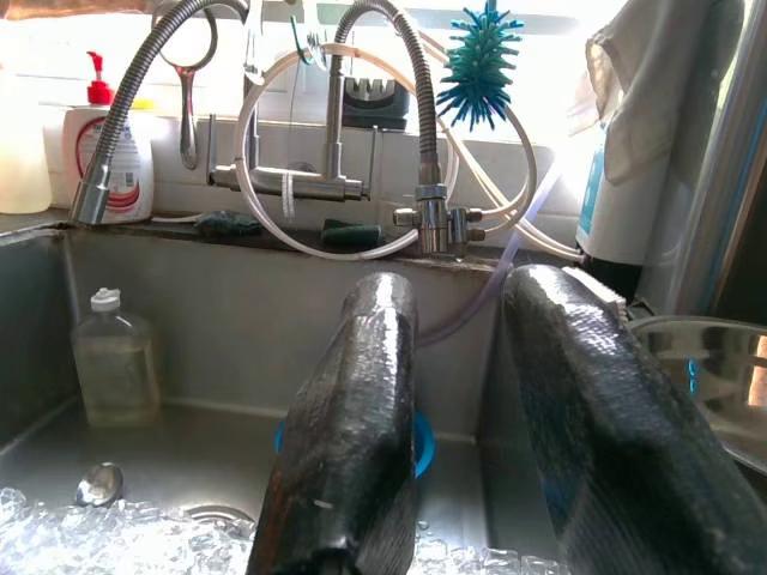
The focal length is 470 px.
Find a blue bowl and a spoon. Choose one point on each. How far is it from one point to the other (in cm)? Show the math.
Blue bowl: pixel (424, 436), depth ≈ 49.7 cm
Spoon: pixel (100, 485), depth ≈ 46.8 cm
Difference in the image plane ≈ 33.2 cm
Depth difference = 49.7 - 46.8 = 2.9 cm
Distance = sqrt(difference in the image plane^2 + depth difference^2) = sqrt(33.2^2 + 2.9^2) = 33.3 cm
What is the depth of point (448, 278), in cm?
52.7
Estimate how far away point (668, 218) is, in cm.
36.5
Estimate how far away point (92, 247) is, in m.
0.560
